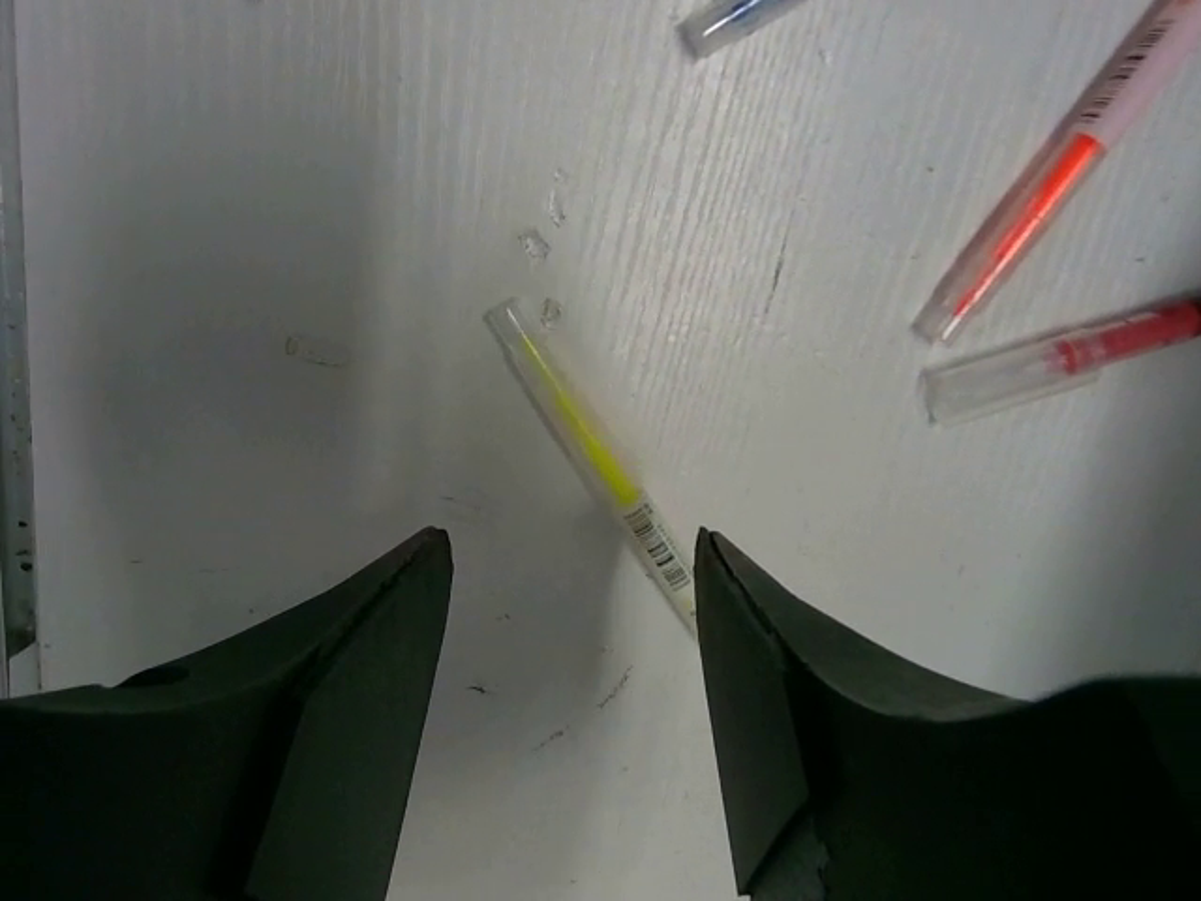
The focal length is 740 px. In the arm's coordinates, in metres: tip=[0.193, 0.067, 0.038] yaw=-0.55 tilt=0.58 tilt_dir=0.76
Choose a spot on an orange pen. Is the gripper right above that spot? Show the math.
Orange pen: at (1156, 47)
Where the gripper would land: (554, 490)
Error right in the picture ≈ 0.131 m
Error up in the picture ≈ 0.099 m
Picture right, in the arm's axes = (cos(yaw), sin(yaw)) = (cos(-0.55), sin(-0.55)) = (0.853, -0.523)
Picture up, in the arm's axes = (-sin(yaw), cos(yaw)) = (0.523, 0.853)
Move = error right × picture right + error up × picture up = 0.131 × (0.853, -0.523) + 0.099 × (0.523, 0.853) = (0.164, 0.016) m
New position = tip + move = (0.193, 0.067) + (0.164, 0.016) = (0.357, 0.083) m
Distance to move = √(0.164² + 0.016²) = 0.165 m
Lined up (within 0.02 m)? 0.165 ≥ 0.02, so no
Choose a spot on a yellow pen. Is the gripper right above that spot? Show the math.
Yellow pen: at (569, 417)
Where the gripper would land: (554, 490)
Error right in the picture ≈ 0.003 m
Error up in the picture ≈ 0.018 m
Picture right, in the arm's axes = (cos(yaw), sin(yaw)) = (cos(-0.55), sin(-0.55)) = (0.853, -0.523)
Picture up, in the arm's axes = (-sin(yaw), cos(yaw)) = (0.523, 0.853)
Move = error right × picture right + error up × picture up = 0.003 × (0.853, -0.523) + 0.018 × (0.523, 0.853) = (0.012, 0.014) m
New position = tip + move = (0.193, 0.067) + (0.012, 0.014) = (0.205, 0.081) m
Distance to move = √(0.012² + 0.014²) = 0.018 m
Lined up (within 0.02 m)? 0.018 < 0.02, so yes
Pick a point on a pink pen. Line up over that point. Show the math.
Pink pen: at (1053, 365)
Where the gripper would land: (554, 490)
Error right in the picture ≈ 0.122 m
Error up in the picture ≈ 0.030 m
Picture right, in the arm's axes = (cos(yaw), sin(yaw)) = (cos(-0.55), sin(-0.55)) = (0.853, -0.523)
Picture up, in the arm's axes = (-sin(yaw), cos(yaw)) = (0.523, 0.853)
Move = error right × picture right + error up × picture up = 0.122 × (0.853, -0.523) + 0.030 × (0.523, 0.853) = (0.120, -0.038) m
New position = tip + move = (0.193, 0.067) + (0.120, -0.038) = (0.313, 0.029) m
Distance to move = √(0.120² + (-0.038)²) = 0.126 m
Lined up before moving (within 0.02 m)? 0.126 ≥ 0.02, so no
